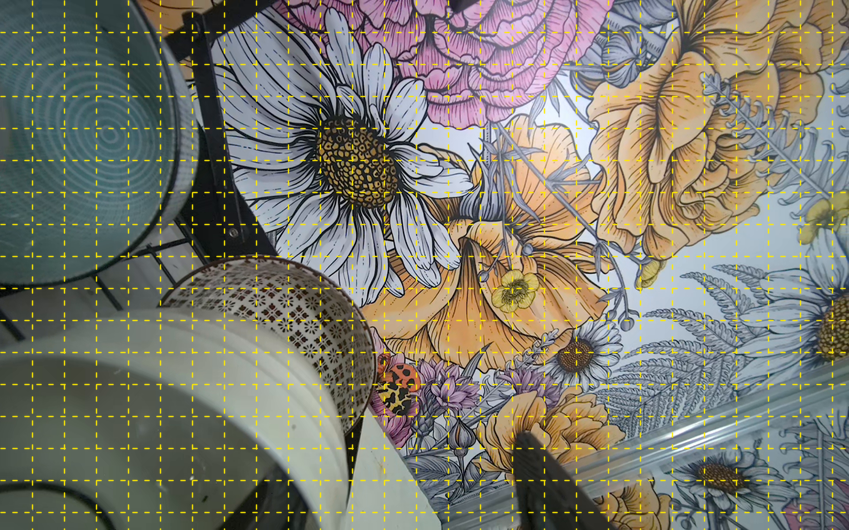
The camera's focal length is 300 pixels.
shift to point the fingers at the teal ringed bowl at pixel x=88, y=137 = 14.4 centimetres left, 8.2 centimetres up.
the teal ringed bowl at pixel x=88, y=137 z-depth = 13.2 centimetres.
